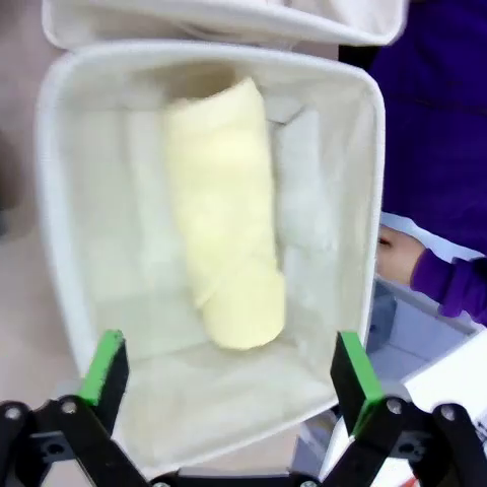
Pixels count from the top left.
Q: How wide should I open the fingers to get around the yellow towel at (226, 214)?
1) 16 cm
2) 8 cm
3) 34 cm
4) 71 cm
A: 2
